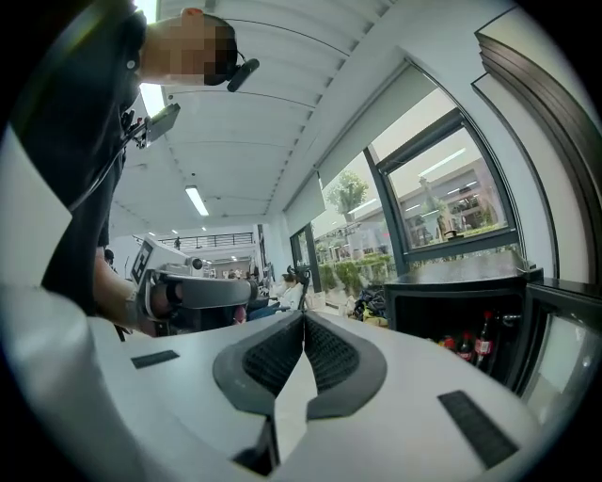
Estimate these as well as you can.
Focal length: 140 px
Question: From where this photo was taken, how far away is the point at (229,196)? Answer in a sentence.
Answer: The distance from the camera to the point at (229,196) is 9.9 ft.

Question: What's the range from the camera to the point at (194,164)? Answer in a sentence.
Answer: In camera coordinates, the point at (194,164) has a depth of 5.9 ft.

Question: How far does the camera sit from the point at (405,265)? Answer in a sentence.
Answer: From the lens, the point at (405,265) is about 3.5 ft away.

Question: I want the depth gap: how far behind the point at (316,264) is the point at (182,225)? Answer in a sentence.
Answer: The distance from the camera to the point at (182,225) exceeds that to the point at (316,264) by 2.1 ft.

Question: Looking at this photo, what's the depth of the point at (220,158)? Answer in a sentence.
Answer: Relative to the camera, the point at (220,158) sits at a depth of 6.2 ft.

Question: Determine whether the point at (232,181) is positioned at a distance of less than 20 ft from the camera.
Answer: yes

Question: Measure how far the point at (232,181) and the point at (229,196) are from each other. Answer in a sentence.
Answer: As the crow flies, the point at (232,181) to the point at (229,196) is 1.9 ft.

